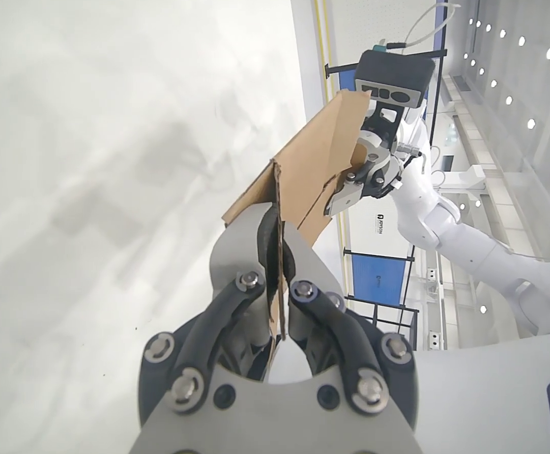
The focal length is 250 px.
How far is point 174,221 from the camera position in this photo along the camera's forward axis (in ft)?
0.891

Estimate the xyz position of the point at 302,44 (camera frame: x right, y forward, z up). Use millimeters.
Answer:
(242, 2081, 1615)

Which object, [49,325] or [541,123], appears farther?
[541,123]

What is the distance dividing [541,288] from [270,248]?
584 millimetres

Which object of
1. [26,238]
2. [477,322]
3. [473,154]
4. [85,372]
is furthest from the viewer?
[473,154]

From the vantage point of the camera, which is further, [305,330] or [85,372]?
[85,372]

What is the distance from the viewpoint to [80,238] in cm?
18.6

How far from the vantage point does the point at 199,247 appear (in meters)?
0.313

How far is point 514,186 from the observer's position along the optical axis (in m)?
4.400

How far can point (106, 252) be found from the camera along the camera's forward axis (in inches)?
8.10

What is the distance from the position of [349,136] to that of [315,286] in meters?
0.138

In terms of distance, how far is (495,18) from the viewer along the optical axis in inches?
171.93

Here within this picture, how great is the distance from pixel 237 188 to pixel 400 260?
13.511ft

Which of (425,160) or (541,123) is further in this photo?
(541,123)

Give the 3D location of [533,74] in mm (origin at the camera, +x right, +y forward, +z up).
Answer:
(4534, 3733, 2685)

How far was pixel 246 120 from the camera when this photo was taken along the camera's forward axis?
380mm

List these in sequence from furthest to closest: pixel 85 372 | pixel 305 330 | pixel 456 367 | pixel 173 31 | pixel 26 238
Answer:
pixel 456 367 > pixel 173 31 > pixel 85 372 > pixel 26 238 > pixel 305 330

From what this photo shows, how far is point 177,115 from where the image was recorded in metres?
0.260

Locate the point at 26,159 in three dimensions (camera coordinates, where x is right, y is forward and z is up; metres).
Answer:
(-0.162, 0.151, 0.044)

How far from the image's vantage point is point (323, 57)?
2638 mm

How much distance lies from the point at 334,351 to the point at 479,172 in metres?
6.389

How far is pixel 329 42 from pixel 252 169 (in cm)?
291.7

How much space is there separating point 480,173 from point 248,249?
637.2 centimetres
